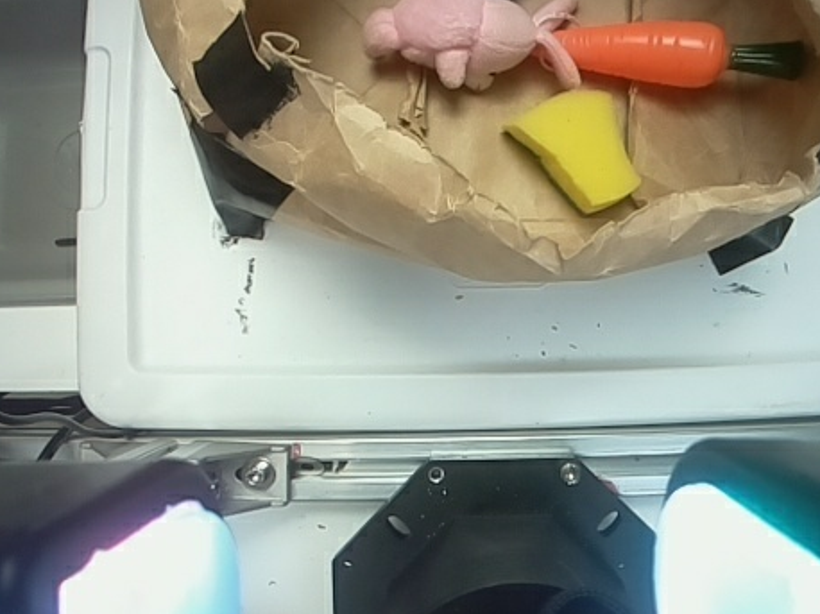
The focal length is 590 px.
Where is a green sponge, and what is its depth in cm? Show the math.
Pixel: (579, 145)
Edges: (545, 100), (632, 193)
Span in the image = sqrt((632 - 545)**2 + (193 - 100)**2) = 127 px
True span ~ 5.7 cm
Depth = focal length * true span / span in the image = 590 * 5.7 / 127 = 26.5 cm
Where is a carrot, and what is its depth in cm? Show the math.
Pixel: (641, 51)
Edges: (564, 47), (807, 62)
Span in the image = sqrt((807 - 564)**2 + (62 - 47)**2) = 243 px
True span ~ 10.8 cm
Depth = focal length * true span / span in the image = 590 * 10.8 / 243 = 26.2 cm
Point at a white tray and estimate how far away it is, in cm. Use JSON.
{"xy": [489, 335], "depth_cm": 28.2}
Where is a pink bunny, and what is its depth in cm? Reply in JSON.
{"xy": [453, 29], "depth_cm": 25.4}
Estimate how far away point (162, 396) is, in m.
0.284
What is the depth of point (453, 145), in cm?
28.8
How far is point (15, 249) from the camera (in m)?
0.376
